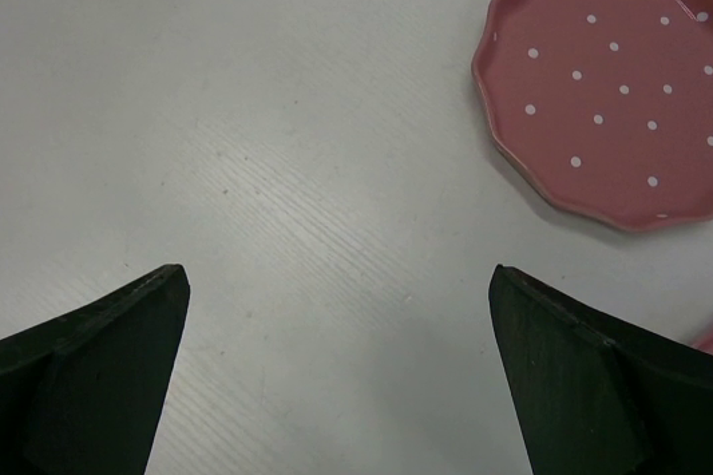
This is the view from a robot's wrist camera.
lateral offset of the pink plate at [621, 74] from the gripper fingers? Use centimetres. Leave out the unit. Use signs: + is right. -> +18.6
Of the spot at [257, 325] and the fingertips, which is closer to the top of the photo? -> the fingertips
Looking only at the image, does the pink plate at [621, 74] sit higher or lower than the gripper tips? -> higher
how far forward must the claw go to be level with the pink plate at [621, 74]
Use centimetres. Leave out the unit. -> 20.8
